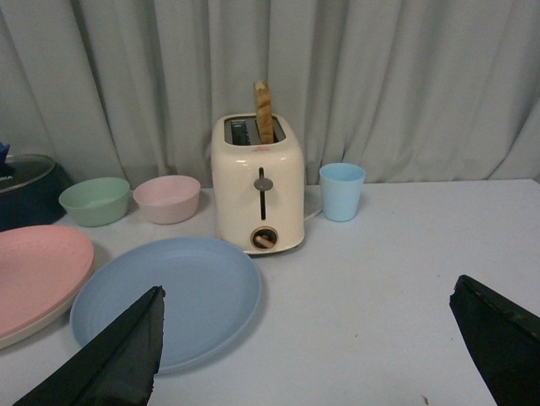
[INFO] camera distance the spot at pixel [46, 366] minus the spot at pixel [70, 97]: -22.3 cm
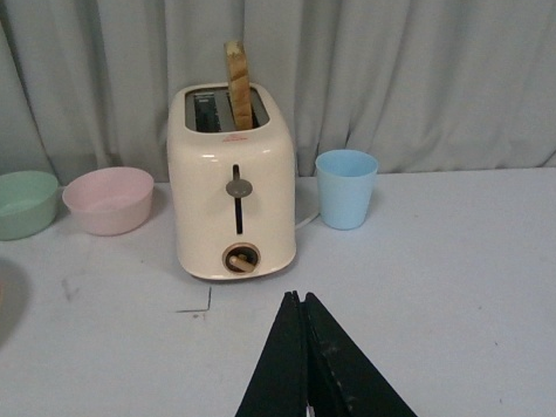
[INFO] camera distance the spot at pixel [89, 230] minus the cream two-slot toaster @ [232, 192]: 15.3 cm
